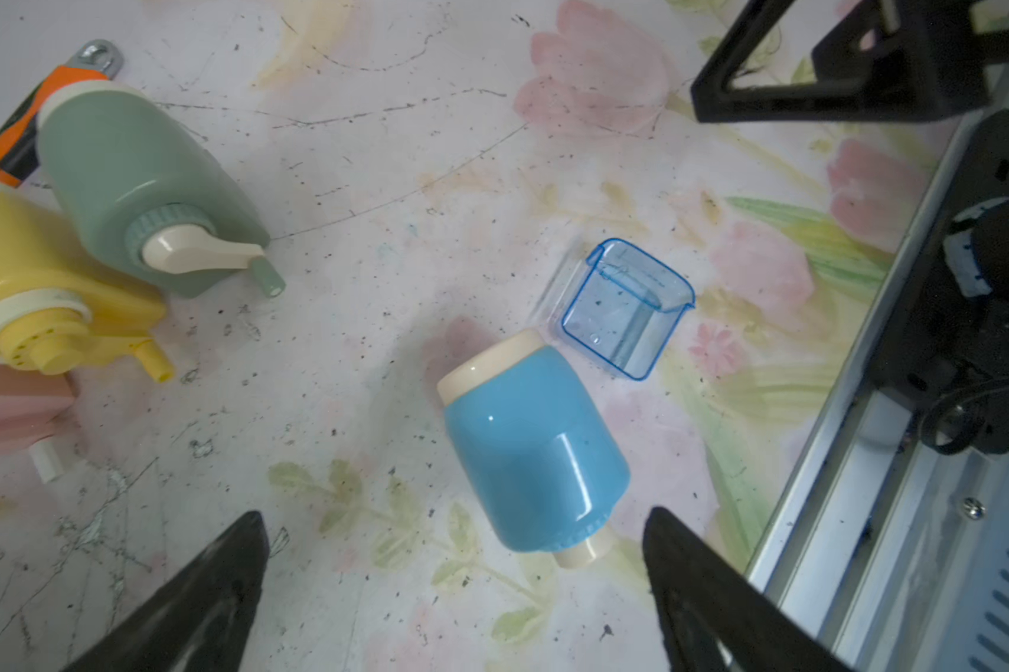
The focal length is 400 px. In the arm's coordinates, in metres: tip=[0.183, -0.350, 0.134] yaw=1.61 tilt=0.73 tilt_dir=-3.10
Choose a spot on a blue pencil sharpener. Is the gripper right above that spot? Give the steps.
Blue pencil sharpener: pixel (529, 454)
Going straight down, the gripper lands at: (457, 470)
Gap right in the picture ~ 0.026 m
Gap up in the picture ~ 0.013 m
Picture right, in the arm's axes = (cos(yaw), sin(yaw)) = (cos(1.61), sin(1.61)) = (-0.039, 0.999)
Picture up, in the arm's axes = (-sin(yaw), cos(yaw)) = (-0.999, -0.039)
Move = gap right * picture right + gap up * picture up = 0.026 * (-0.039, 0.999) + 0.013 * (-0.999, -0.039) = (-0.014, 0.025) m
New position = tip + move = (0.183, -0.350) + (-0.014, 0.025) = (0.169, -0.325) m
Length of the move = sqrt((-0.014)**2 + 0.025**2) = 0.029 m
Lined up (within 0.02 m)? 0.029 >= 0.02, so no
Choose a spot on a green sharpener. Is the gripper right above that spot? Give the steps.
Green sharpener: pixel (142, 178)
Going straight down, the gripper lands at: (457, 470)
Gap right in the picture ~ -0.127 m
Gap up in the picture ~ 0.113 m
Picture right, in the arm's axes = (cos(yaw), sin(yaw)) = (cos(1.61), sin(1.61)) = (-0.039, 0.999)
Picture up, in the arm's axes = (-sin(yaw), cos(yaw)) = (-0.999, -0.039)
Move = gap right * picture right + gap up * picture up = -0.127 * (-0.039, 0.999) + 0.113 * (-0.999, -0.039) = (-0.108, -0.131) m
New position = tip + move = (0.183, -0.350) + (-0.108, -0.131) = (0.075, -0.481) m
Length of the move = sqrt((-0.108)**2 + (-0.131)**2) = 0.170 m
Lined up (within 0.02 m)? 0.170 >= 0.02, so no
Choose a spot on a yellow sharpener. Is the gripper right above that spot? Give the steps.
Yellow sharpener: pixel (0, 271)
Going straight down, the gripper lands at: (457, 470)
Gap right in the picture ~ -0.176 m
Gap up in the picture ~ 0.077 m
Picture right, in the arm's axes = (cos(yaw), sin(yaw)) = (cos(1.61), sin(1.61)) = (-0.039, 0.999)
Picture up, in the arm's axes = (-sin(yaw), cos(yaw)) = (-0.999, -0.039)
Move = gap right * picture right + gap up * picture up = -0.176 * (-0.039, 0.999) + 0.077 * (-0.999, -0.039) = (-0.070, -0.179) m
New position = tip + move = (0.183, -0.350) + (-0.070, -0.179) = (0.113, -0.529) m
Length of the move = sqrt((-0.070)**2 + (-0.179)**2) = 0.192 m
Lined up (within 0.02 m)? 0.192 >= 0.02, so no
